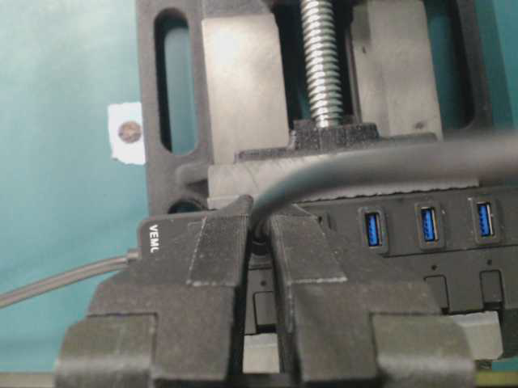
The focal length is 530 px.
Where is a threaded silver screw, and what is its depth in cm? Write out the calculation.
Position in the image: (322, 69)
Edge pixels: (306, 64), (338, 61)
Size in the image = √((338 − 306)² + (64 − 61)²) = 32 px
True size ≈ 1.3 cm
Depth = focal length × true size / size in the image = 530 × 1.3 / 32 = 21.5 cm
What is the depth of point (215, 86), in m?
0.223
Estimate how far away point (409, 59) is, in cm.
22.5
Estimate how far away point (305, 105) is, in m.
0.247
